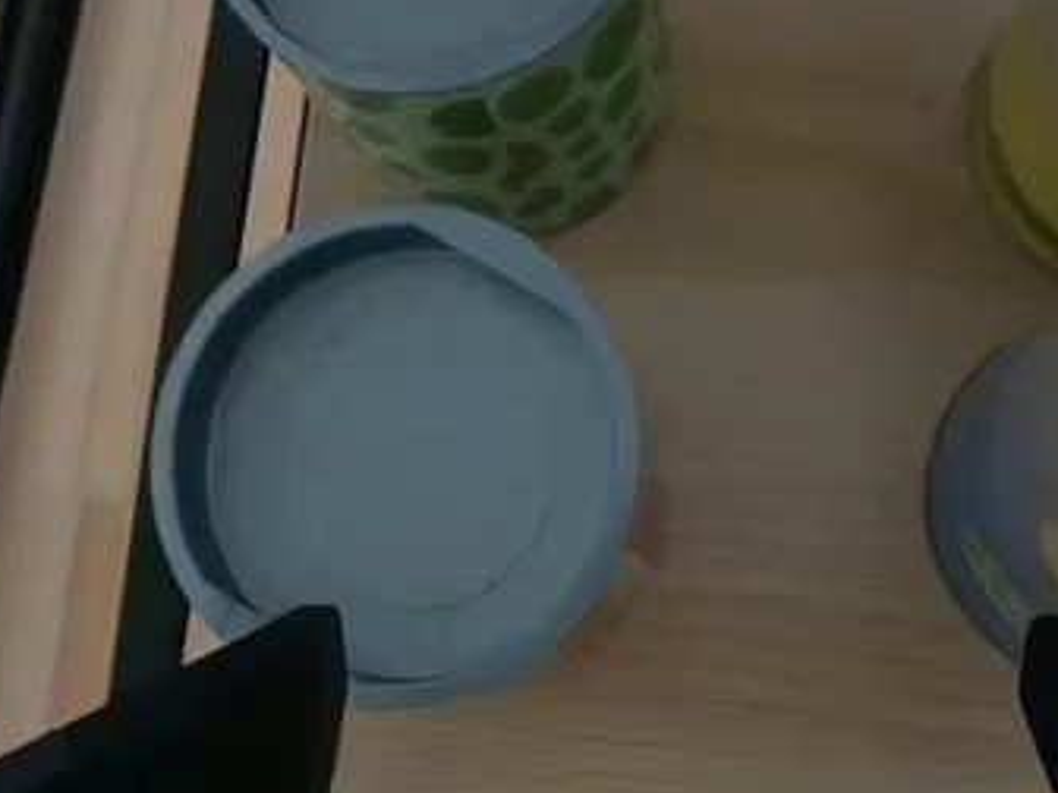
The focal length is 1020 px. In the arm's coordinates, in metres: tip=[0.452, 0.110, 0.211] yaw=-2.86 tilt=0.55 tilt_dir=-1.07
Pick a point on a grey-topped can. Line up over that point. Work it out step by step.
Grey-topped can: at (395, 451)
Going straight down, the gripper lands at: (729, 676)
Gap right in the image ≈ -0.042 m
Gap up in the image ≈ 0.029 m
Image right, in the arm's axes = (cos(yaw), sin(yaw)) = (cos(-2.86), sin(-2.86)) = (-0.961, -0.278)
Image up, in the arm's axes = (-sin(yaw), cos(yaw)) = (0.278, -0.961)
Move = gap right × image right + gap up × image up = -0.042 × (-0.961, -0.278) + 0.029 × (0.278, -0.961) = (0.048, -0.016) m
New position = tip + move = (0.452, 0.110) + (0.048, -0.016) = (0.500, 0.094) m
Distance to move = √(0.048² + (-0.016)²) = 0.051 m
Lined up already (within 0.02 m)? 0.051 ≥ 0.02, so no
